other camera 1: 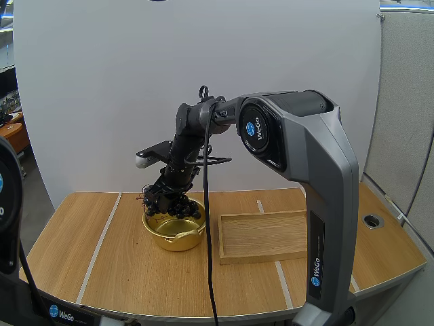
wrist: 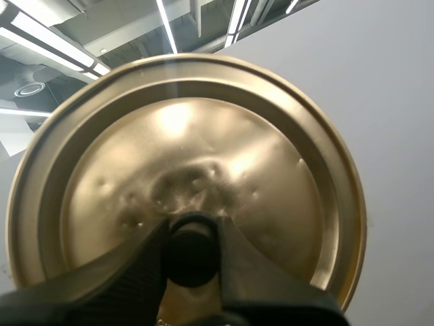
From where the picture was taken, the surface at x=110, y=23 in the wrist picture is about 2289 millimeters away.
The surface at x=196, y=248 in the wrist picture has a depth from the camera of 111 millimeters.
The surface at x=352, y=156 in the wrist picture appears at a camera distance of 393 millimeters.
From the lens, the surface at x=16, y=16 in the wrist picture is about 1044 millimeters away.
